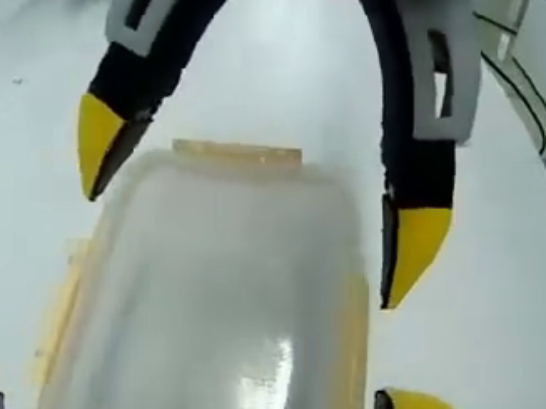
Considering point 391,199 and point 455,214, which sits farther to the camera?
point 455,214

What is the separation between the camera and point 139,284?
7.69 inches

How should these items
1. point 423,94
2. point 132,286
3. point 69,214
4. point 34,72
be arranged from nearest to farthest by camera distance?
point 423,94
point 132,286
point 69,214
point 34,72

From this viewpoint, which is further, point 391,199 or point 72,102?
point 72,102

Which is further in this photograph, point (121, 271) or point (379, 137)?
point (379, 137)

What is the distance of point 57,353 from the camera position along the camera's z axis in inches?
6.41

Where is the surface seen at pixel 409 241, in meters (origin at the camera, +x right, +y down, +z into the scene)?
(0.049, 0.012, 0.119)

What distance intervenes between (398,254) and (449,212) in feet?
0.08

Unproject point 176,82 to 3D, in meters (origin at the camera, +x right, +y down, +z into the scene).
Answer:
(-0.034, -0.046, 0.123)

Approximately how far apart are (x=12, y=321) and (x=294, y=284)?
17.9 centimetres

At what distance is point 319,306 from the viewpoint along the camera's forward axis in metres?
0.20

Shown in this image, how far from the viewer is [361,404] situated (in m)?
0.17

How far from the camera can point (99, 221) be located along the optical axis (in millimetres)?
219

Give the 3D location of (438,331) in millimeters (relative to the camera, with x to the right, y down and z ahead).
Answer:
(106, 75, 194)

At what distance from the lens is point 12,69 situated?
0.34 metres

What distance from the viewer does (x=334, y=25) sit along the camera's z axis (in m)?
0.42

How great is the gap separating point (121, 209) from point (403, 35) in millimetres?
202

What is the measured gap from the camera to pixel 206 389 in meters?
0.16

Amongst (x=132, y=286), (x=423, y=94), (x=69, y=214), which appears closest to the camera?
(x=423, y=94)

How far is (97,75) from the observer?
113mm

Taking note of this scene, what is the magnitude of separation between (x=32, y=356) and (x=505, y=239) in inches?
13.59

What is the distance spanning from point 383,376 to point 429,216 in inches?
4.30

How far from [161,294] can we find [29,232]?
0.11m
